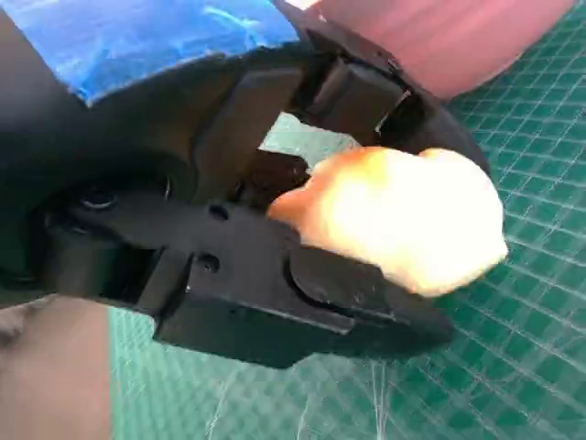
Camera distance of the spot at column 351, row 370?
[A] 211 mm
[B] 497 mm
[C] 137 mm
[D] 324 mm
C
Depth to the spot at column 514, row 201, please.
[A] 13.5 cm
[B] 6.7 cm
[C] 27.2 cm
A
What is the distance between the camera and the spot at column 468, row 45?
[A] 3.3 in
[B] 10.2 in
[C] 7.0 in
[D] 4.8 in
D
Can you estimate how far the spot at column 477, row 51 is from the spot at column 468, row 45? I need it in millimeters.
5 mm
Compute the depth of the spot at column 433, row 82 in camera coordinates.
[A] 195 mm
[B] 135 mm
B
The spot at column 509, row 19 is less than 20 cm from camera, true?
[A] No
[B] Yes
B
